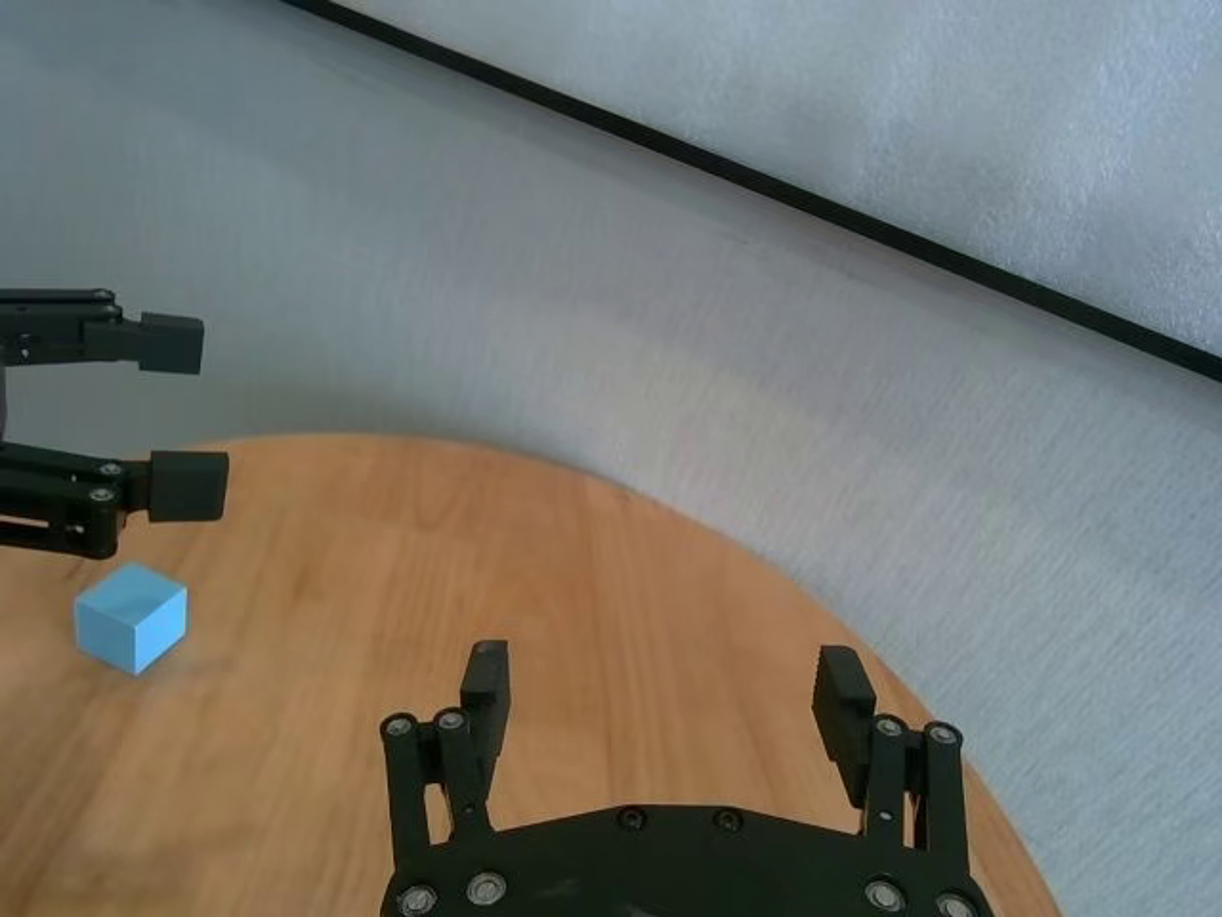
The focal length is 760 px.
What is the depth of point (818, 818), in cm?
37.5
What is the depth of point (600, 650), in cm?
42.9
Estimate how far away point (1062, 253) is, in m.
0.397
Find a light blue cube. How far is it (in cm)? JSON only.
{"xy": [134, 616], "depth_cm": 31.7}
